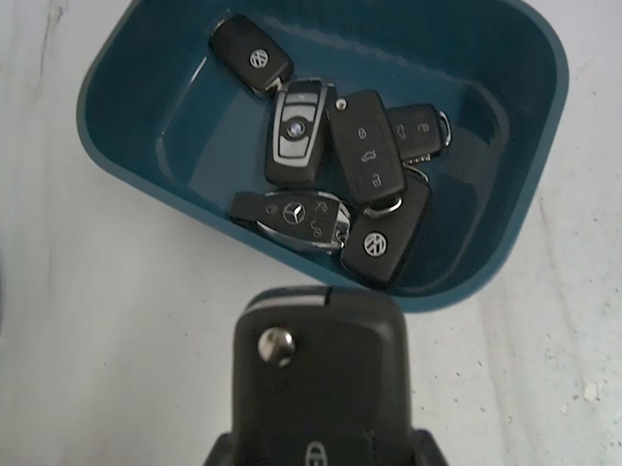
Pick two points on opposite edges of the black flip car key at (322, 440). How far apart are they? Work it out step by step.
Physical size ≈ 3.1 cm
Edges: (233, 440), (411, 440)
Size in the image = 411 − 233 = 178 px
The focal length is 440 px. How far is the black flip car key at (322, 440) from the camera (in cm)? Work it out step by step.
Depth = focal length × physical size / size in the image = 440 × 3.1 / 178 = 7.7 cm
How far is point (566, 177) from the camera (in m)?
0.254
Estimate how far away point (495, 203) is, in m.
0.241
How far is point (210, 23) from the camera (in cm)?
31.2
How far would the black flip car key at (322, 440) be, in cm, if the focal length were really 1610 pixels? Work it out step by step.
Depth = focal length × physical size / size in the image = 1610 × 3.1 / 178 = 28.0 cm
